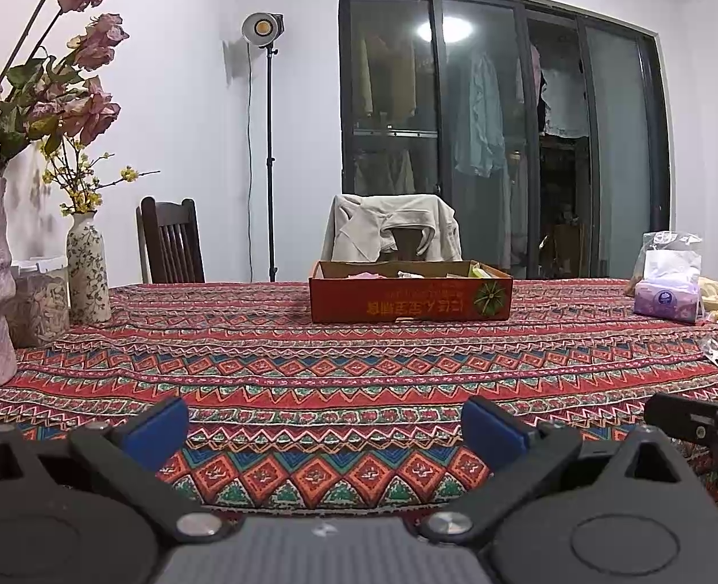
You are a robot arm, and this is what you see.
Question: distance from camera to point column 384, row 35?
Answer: It's roughly 86.7 inches from the lens.

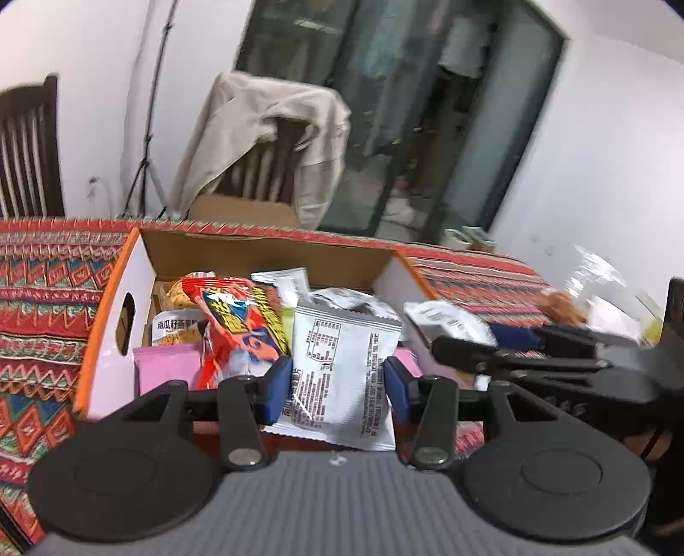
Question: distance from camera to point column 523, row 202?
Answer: It's roughly 91.0 inches from the lens.

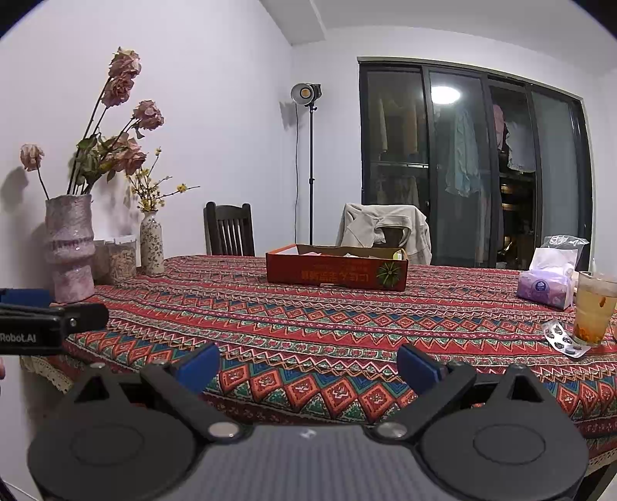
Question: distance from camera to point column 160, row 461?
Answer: It's roughly 1.6 inches from the lens.

